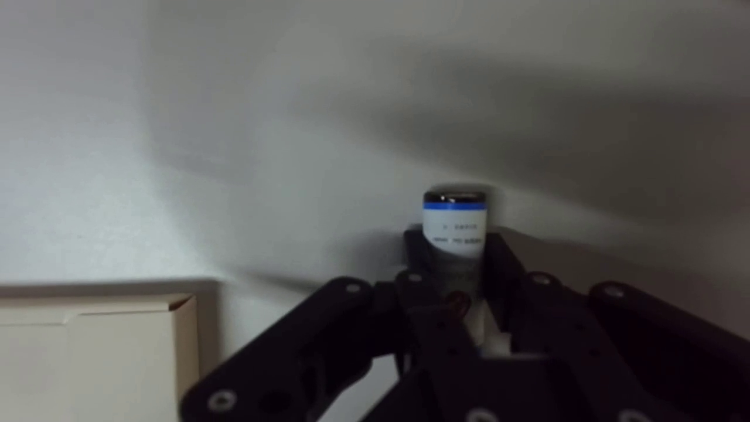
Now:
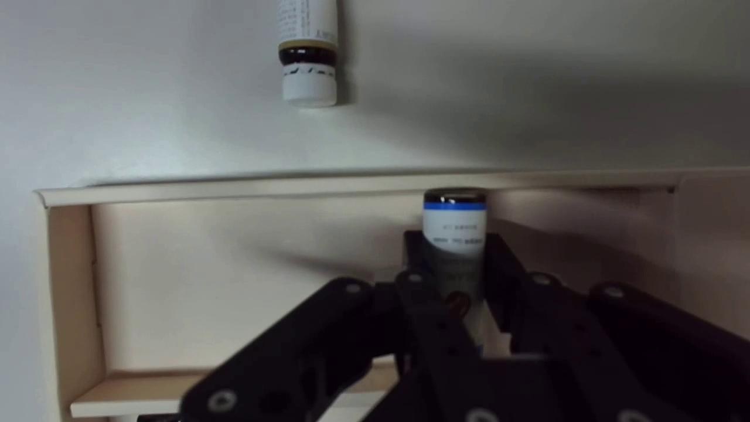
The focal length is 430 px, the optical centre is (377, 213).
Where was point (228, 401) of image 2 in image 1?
on the gripper
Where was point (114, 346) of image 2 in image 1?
out of view
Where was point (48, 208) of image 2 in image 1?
out of view
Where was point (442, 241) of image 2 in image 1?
moved
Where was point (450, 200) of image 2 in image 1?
moved
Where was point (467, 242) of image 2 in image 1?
moved
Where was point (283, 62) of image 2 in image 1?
out of view
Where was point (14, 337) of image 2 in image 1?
out of view
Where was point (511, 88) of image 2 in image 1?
out of view
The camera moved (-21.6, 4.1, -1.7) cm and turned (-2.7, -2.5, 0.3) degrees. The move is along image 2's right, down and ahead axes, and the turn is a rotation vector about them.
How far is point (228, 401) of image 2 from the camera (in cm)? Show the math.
In image 1: it moves with the camera, so can't triangulate
Estimated depth ≈ 8.1 cm
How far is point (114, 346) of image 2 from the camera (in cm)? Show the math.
In image 1: out of view, so can't triangulate
Estimated depth ≈ 18.7 cm
